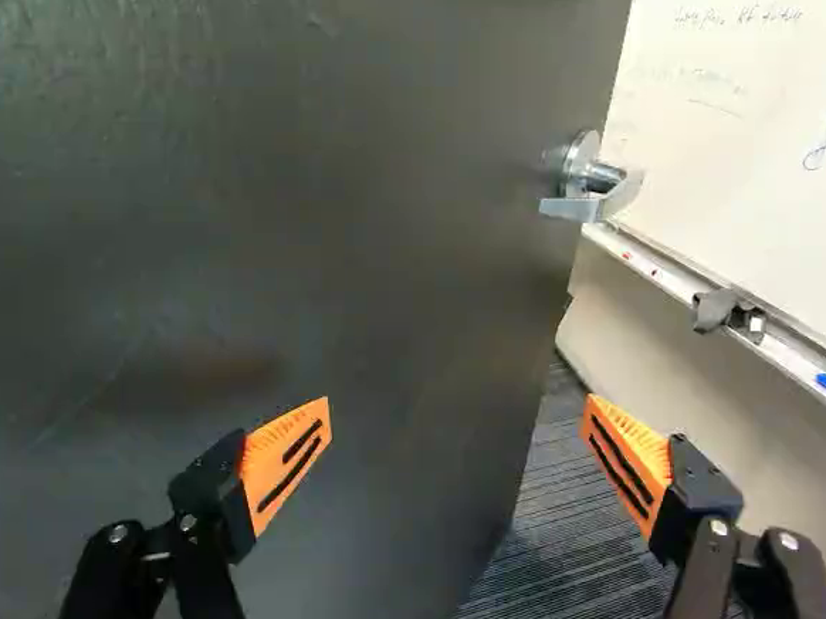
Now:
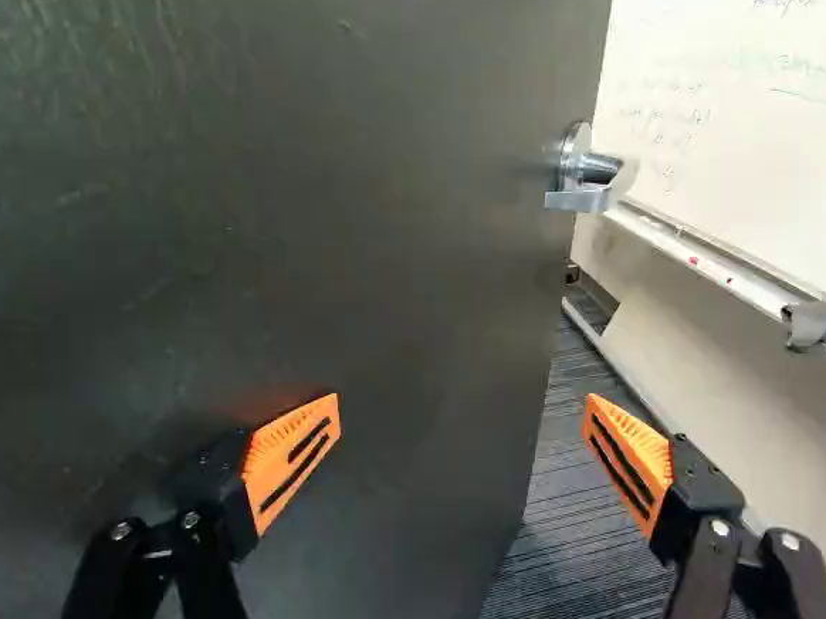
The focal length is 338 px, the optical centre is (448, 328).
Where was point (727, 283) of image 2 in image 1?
[651, 274]
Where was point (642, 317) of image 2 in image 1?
[591, 310]
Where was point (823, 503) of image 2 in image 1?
[739, 473]
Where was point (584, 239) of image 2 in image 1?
hidden
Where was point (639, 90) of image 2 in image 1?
hidden
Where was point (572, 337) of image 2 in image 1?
hidden
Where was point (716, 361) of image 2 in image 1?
[651, 348]
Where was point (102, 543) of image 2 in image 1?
on the gripper
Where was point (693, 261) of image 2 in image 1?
[626, 256]
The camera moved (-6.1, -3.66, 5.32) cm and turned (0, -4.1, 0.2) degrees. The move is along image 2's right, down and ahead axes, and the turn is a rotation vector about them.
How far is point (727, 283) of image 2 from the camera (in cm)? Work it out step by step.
In image 1: (651, 274)
Lens distortion: small
With the camera's turn undone = (651, 274) rotated by (0, 4.1, -0.2) degrees = (685, 271)
Disparity in x = 685 - 727 = -42 px
Pixels from centre = 685 - 448 = 237 px
Depth = (focal length * move right - pixels from centre * move ahead) / disparity = (338 * (-6.1) - 237 * 5.32) / (-42) = (-2061.8 - 1260.84) / (-42) = -3322.64 / (-42) = 79.1 cm
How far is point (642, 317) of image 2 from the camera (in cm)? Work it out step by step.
In image 1: (591, 310)
Lens distortion: small
With the camera's turn undone = (591, 310) rotated by (0, 4.1, -0.2) degrees = (620, 309)
Disparity in x = 620 - 642 = -22 px
Pixels from centre = 620 - 448 = 172 px
Depth = (focal length * move right - pixels from centre * move ahead) / disparity = (338 * (-6.1) - 172 * 5.32) / (-22) = (-2061.8 - 915.04) / (-22) = -2976.84 / (-22) = 135.3 cm
